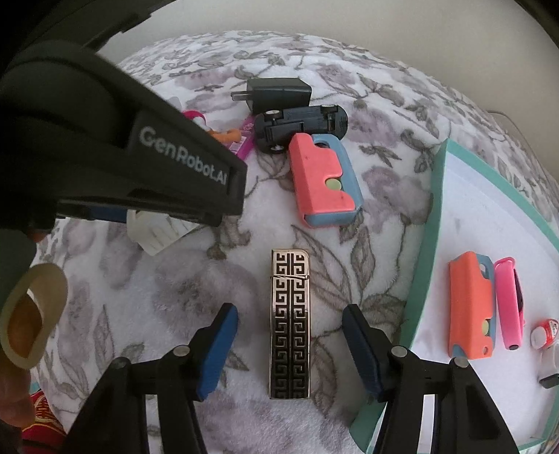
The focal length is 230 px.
The spot at (472, 205) is how far from the camera, in centimetres? Answer in a sentence.
Answer: The camera is 14.1 centimetres from the spot at (472, 205).
How much further away from here is the spot at (247, 303) than the patterned lighter seen at (290, 326), in centimetres? Tell me briefly.
Answer: Something like 2.1 centimetres.
Tell me: the teal tray seen at (423, 283) or the spot at (113, 265), which is nearer the camera? Answer in a sentence.
Answer: It's the teal tray seen at (423, 283).
Please report the distance between the lens and the spot at (407, 104). Measure in centimetres. Answer in a sentence.
Answer: The spot at (407, 104) sits about 20.4 centimetres away.
What is the direct line distance between the spot at (247, 303) and the patterned lighter seen at (290, 326), in centimetres? Tell me briefly.
Answer: About 3.1 centimetres, straight-line.
how far away is the spot at (341, 433) from the camera in this shot
Measure in centimetres. Tell me briefly.
Answer: 8.1 centimetres, roughly.
